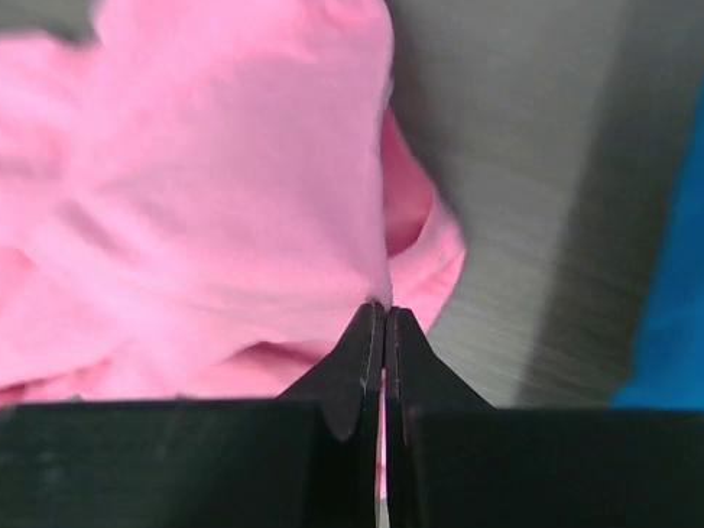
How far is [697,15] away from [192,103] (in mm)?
232

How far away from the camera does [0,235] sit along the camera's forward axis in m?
0.299

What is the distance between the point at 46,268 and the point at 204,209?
0.101 meters

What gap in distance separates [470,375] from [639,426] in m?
0.266

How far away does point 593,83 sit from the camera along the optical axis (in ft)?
0.829

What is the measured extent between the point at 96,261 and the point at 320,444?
24.8 cm

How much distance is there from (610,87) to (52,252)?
0.274m

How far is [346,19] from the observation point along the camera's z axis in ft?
0.829

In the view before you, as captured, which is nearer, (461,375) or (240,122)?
(240,122)

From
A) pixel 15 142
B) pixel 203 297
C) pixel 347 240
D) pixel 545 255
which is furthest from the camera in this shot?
pixel 15 142

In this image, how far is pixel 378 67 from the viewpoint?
24.3 cm

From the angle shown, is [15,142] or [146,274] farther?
[15,142]

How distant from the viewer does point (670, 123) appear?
0.820 ft

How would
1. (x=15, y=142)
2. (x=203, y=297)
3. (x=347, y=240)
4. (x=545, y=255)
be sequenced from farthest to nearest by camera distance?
(x=15, y=142) → (x=545, y=255) → (x=203, y=297) → (x=347, y=240)

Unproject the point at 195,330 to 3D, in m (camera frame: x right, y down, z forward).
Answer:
(-0.069, 0.029, 0.257)

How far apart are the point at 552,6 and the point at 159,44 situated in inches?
7.25

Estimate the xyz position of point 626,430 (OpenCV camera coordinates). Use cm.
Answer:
(1.7, 1.0, 3.3)

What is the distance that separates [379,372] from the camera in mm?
96

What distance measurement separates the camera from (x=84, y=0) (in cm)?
28.7

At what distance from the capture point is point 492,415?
34mm

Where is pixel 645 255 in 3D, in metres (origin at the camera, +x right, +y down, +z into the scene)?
(0.143, -0.004, 0.264)

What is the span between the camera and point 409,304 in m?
0.276

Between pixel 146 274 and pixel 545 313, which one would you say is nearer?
pixel 146 274
